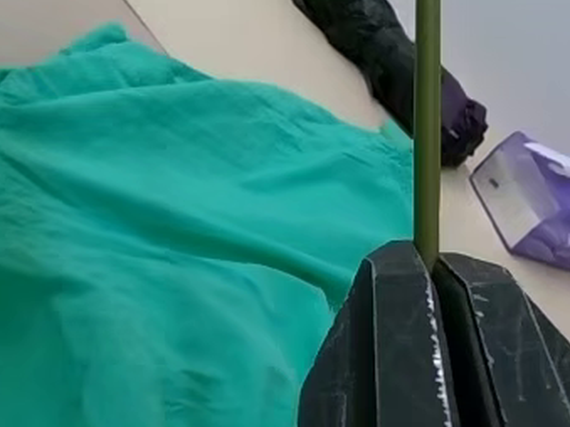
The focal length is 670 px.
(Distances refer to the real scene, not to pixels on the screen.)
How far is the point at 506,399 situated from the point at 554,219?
489mm

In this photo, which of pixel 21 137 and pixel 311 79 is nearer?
pixel 21 137

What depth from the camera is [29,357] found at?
0.752 ft

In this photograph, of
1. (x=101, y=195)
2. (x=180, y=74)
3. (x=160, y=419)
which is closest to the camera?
(x=160, y=419)

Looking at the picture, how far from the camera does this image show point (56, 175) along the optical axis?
0.296 metres

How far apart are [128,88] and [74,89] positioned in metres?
0.026

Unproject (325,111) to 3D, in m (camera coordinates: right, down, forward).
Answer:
(0.030, -0.072, 0.478)

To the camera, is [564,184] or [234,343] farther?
[564,184]

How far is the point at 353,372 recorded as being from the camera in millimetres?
66

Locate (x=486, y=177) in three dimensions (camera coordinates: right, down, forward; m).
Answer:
(0.175, -0.031, 0.564)

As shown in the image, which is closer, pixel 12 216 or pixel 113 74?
pixel 12 216

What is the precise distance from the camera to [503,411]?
5.9 centimetres

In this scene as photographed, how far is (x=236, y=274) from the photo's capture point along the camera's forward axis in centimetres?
31.8

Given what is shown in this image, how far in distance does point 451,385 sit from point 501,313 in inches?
0.49

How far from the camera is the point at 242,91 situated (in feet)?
1.365

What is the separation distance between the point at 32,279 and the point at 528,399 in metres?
0.218

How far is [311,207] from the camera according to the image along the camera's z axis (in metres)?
0.391

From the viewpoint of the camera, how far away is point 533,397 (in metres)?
0.061

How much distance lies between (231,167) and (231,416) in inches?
6.65

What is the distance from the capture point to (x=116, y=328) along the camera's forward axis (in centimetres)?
25.0

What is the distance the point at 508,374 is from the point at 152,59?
357 mm

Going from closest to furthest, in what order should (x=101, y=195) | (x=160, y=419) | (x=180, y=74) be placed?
(x=160, y=419), (x=101, y=195), (x=180, y=74)

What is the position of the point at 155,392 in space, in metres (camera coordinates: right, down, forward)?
(-0.044, 0.062, 0.239)
